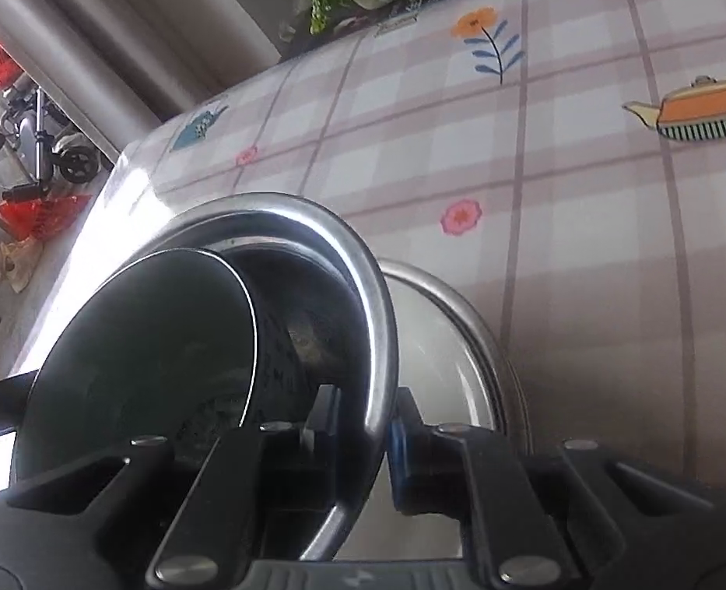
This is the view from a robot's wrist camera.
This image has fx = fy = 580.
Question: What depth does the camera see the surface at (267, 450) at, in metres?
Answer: About 0.092 metres.

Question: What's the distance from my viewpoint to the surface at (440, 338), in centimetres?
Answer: About 19.7 centimetres.

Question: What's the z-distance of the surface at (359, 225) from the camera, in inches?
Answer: About 12.6 inches.

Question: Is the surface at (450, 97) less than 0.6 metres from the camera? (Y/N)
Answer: Y.

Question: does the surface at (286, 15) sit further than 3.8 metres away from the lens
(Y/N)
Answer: N.

